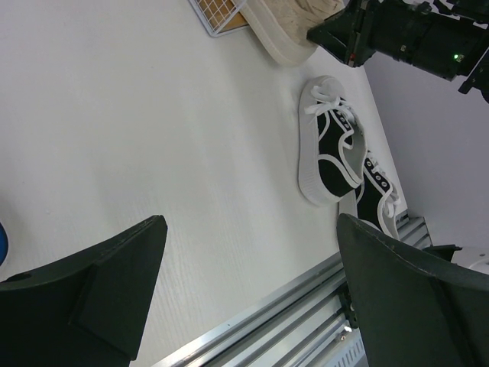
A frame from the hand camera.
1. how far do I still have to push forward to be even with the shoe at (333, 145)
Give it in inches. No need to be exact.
10
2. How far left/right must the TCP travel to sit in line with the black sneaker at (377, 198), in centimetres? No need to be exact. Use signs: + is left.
-20
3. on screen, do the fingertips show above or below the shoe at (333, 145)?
Below
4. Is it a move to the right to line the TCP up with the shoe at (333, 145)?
Yep
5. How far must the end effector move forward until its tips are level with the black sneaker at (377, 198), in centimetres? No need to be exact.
21
